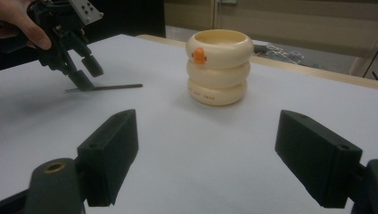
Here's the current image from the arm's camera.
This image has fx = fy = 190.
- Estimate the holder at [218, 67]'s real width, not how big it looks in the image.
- 0.097 m
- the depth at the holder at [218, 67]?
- 0.270 m
